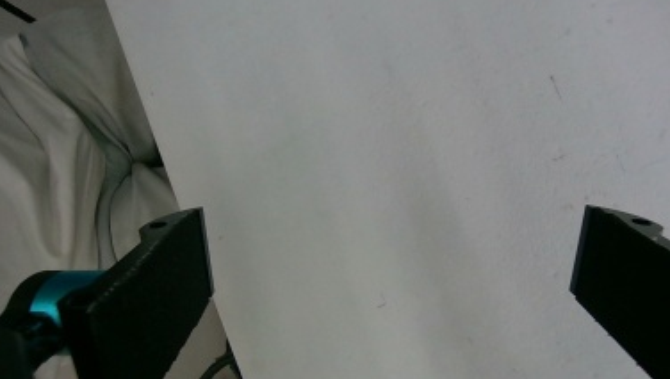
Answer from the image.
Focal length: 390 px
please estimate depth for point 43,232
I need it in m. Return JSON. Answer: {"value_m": 0.359}
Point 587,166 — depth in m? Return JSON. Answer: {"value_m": 0.207}
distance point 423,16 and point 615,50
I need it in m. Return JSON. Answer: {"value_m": 0.107}
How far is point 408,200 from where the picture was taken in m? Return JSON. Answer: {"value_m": 0.226}
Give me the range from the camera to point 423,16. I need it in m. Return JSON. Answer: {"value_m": 0.229}
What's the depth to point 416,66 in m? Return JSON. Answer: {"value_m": 0.229}
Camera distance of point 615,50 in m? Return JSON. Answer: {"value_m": 0.207}
